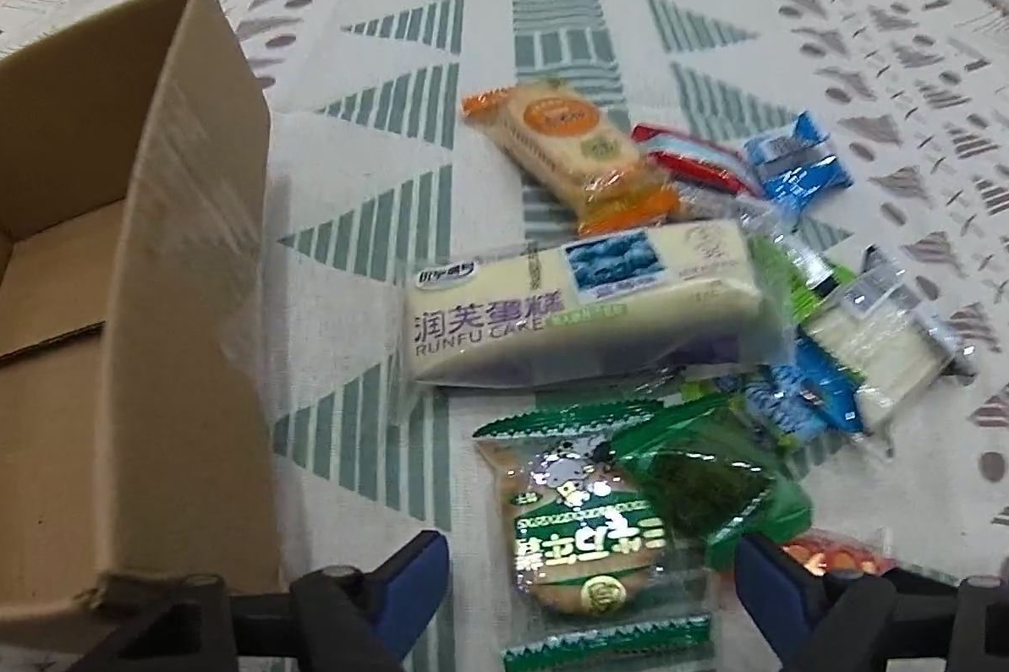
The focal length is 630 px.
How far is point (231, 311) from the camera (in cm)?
15.4
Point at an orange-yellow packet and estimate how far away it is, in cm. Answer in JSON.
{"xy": [541, 123], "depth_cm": 24.6}
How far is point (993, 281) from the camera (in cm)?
28.7
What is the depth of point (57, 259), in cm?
19.7
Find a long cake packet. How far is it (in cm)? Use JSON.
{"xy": [692, 292], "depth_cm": 18.8}
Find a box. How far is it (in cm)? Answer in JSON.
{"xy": [100, 463], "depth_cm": 8.5}
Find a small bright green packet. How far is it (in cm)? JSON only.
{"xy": [706, 475], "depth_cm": 17.6}
